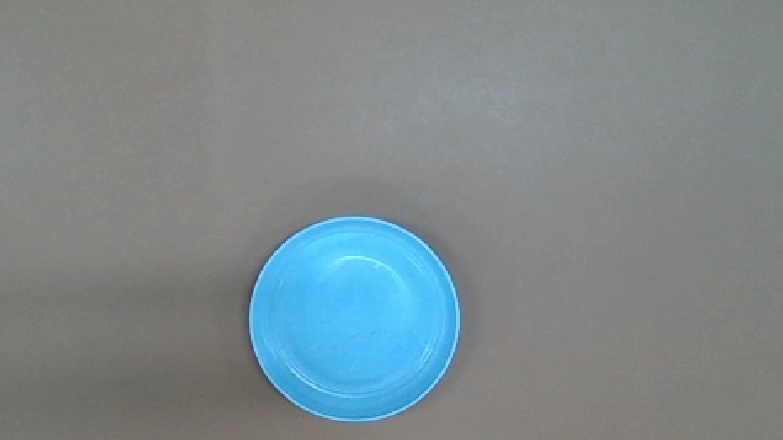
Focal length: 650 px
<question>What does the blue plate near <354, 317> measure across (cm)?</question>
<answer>approximately 19.7 cm</answer>
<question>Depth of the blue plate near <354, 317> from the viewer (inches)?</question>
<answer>approximately 25.0 in</answer>
